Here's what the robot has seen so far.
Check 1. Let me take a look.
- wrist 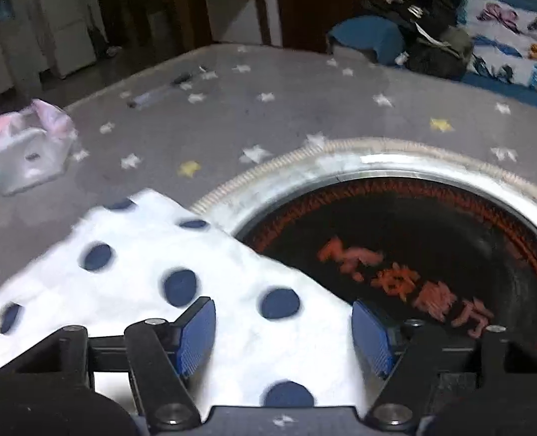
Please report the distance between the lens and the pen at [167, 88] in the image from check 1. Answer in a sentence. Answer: The photo places the pen at [167, 88] in the image from check 1 at a depth of 499 mm.
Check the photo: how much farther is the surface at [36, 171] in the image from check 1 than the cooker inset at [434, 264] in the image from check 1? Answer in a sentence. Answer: Along the depth axis, the surface at [36, 171] in the image from check 1 lies beyond the cooker inset at [434, 264] in the image from check 1 by 132 mm.
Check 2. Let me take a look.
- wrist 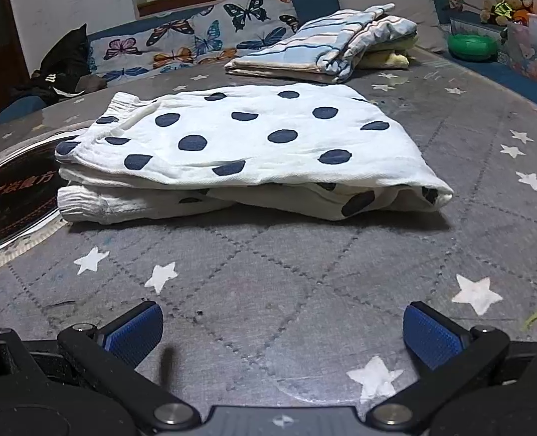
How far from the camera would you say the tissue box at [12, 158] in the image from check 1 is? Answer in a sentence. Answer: Along the camera's viewing axis, the tissue box at [12, 158] in the image from check 1 is 327 mm out.
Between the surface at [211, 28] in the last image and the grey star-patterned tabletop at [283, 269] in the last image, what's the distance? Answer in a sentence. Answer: The estimated distance from the grey star-patterned tabletop at [283, 269] in the last image to the surface at [211, 28] in the last image is 1822 mm.
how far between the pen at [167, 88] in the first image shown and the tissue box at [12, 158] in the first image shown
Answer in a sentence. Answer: The distance from the pen at [167, 88] in the first image shown to the tissue box at [12, 158] in the first image shown is 249 mm.
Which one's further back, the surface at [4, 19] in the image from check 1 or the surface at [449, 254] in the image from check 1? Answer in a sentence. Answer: When the surface at [4, 19] in the image from check 1 and the surface at [449, 254] in the image from check 1 are compared by camera distance, the farther is the surface at [4, 19] in the image from check 1.
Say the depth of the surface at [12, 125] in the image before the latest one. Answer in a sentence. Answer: Measured from the camera, the surface at [12, 125] in the image before the latest one is 382 mm away.
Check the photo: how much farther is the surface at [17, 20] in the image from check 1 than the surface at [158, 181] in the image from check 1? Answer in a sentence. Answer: The depth of the surface at [17, 20] in the image from check 1 minus the depth of the surface at [158, 181] in the image from check 1 comes out to 2803 mm.
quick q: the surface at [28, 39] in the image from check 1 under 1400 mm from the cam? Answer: No.
